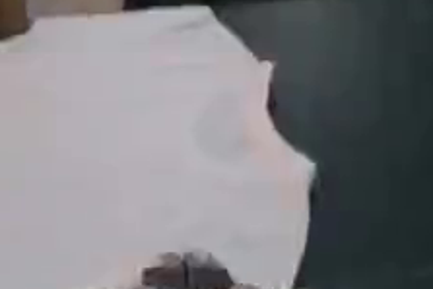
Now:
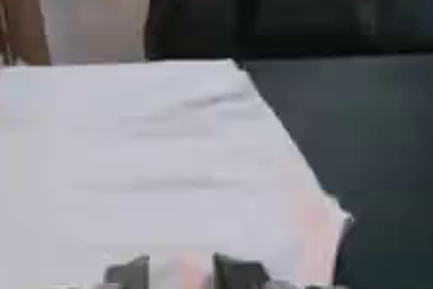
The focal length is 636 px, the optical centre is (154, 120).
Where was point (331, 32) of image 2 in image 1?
hidden
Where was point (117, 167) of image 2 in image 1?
[127, 68]
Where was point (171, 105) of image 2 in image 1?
[158, 35]
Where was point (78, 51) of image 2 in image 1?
hidden
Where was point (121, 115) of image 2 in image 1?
[125, 42]
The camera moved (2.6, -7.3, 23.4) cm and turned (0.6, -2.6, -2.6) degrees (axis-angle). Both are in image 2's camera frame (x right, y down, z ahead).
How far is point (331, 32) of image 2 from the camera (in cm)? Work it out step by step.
Match in image 1: hidden, so can't triangulate
Depth by eye ≈ 147.4 cm
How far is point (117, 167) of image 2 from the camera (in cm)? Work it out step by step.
Match in image 1: (127, 68)
Lens distortion: small
With the camera's turn undone = (127, 68) rotated by (-0.6, 2.6, 2.6) degrees = (158, 74)
Parallax in y = 74 − 167 = -93 px
Pixels from centre = 74 − 120 = -46 px
Depth = (focal length × move down − pixels from centre × move ahead) / parallax = (636 × (-7.3) − (-46) × 23.4) / (-93) = (-4642.8 − (-1076.4)) / (-93) = -3566.4 / (-93) = 38.3 cm
